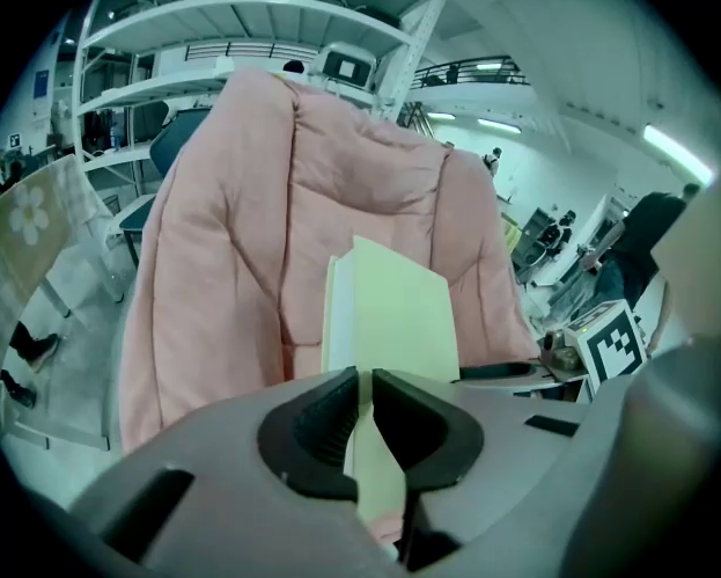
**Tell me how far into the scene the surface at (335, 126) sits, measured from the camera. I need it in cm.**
~24.1 centimetres.

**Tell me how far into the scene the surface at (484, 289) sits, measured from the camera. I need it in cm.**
~33.3 centimetres.

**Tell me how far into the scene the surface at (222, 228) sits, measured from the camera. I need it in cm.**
~16.2 centimetres.

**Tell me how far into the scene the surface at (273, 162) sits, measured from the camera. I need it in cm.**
~20.8 centimetres.

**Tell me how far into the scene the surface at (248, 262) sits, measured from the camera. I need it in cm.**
~21.2 centimetres.

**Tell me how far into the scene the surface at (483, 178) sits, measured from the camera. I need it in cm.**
~34.7 centimetres.

